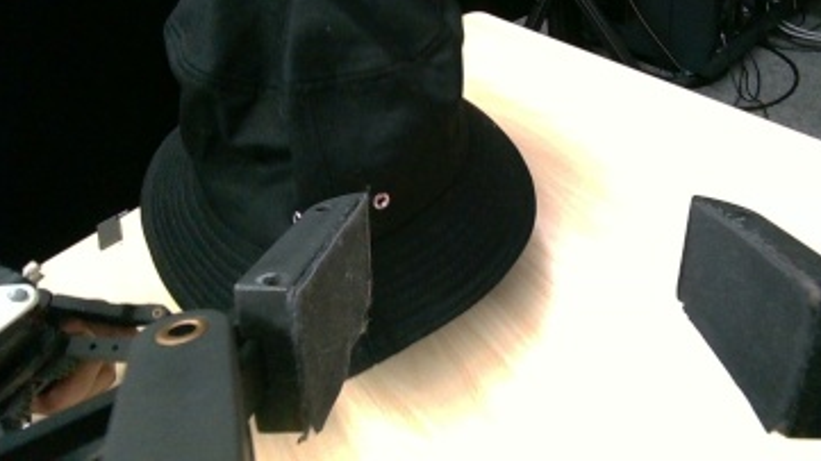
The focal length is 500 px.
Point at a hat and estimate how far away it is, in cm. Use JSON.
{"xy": [314, 32], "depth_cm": 21.4}
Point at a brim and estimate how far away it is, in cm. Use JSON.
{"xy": [446, 257], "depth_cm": 28.3}
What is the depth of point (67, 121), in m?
0.96
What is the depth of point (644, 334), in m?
0.32
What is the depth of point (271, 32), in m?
0.22
